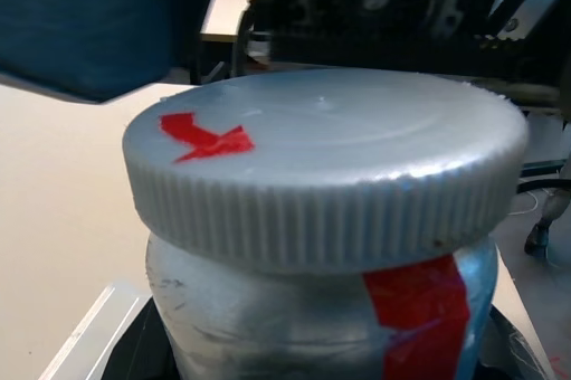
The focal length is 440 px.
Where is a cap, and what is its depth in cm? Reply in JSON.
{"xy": [332, 170], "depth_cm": 5.6}
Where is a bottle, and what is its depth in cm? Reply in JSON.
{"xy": [320, 207], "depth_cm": 5.4}
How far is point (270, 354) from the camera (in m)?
0.066
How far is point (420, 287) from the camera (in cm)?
6.4
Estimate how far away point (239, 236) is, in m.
0.058
